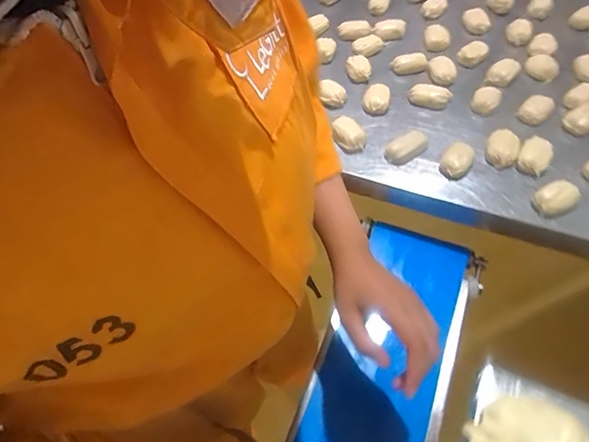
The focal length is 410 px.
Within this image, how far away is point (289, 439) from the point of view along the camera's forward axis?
52.8cm

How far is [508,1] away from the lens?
0.907 m

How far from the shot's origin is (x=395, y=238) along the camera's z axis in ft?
2.142

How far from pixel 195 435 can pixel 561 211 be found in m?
0.565

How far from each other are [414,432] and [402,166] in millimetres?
379

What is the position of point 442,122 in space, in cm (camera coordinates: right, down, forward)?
(26.2, -17.5, 73.0)

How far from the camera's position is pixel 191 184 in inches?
8.58

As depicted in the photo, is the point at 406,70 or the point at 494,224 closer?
the point at 494,224

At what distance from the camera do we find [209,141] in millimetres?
221

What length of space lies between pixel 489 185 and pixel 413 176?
11.1 cm

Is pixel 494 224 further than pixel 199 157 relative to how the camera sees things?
Yes

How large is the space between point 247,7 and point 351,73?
0.621 metres

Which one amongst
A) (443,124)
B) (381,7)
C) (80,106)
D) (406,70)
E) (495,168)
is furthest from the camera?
(381,7)

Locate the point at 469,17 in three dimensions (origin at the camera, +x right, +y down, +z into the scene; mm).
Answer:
(380, -442, 897)

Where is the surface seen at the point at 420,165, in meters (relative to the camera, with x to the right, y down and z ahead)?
(0.199, -0.088, 0.654)

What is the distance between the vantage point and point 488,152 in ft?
2.126

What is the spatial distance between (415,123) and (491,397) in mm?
503

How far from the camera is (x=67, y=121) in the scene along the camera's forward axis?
0.568ft

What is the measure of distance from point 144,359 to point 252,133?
0.475 feet

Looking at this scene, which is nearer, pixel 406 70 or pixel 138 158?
pixel 138 158

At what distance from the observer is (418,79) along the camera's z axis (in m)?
0.794

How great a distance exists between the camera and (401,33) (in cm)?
86.0

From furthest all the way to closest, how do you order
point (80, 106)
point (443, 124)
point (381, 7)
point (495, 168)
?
point (381, 7) → point (443, 124) → point (495, 168) → point (80, 106)
